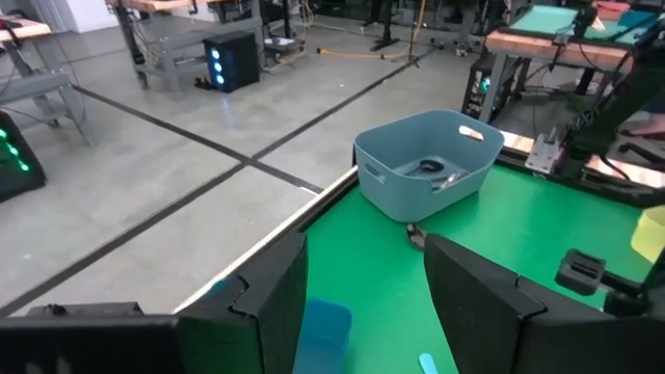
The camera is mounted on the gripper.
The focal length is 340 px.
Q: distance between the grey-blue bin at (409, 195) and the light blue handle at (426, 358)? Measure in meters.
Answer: about 0.246 m
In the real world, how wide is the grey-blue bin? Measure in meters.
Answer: about 0.292 m
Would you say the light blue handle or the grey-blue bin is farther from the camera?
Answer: the grey-blue bin
